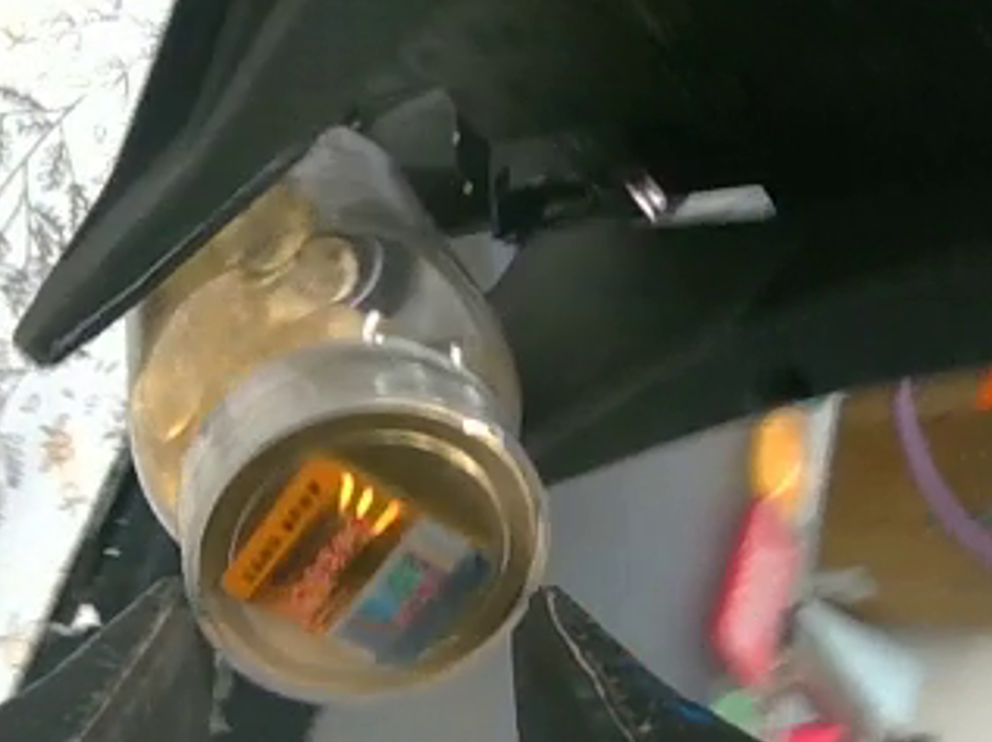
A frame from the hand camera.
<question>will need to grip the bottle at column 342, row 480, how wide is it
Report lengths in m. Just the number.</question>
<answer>0.049</answer>
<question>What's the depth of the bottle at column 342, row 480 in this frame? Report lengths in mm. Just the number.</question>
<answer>126</answer>
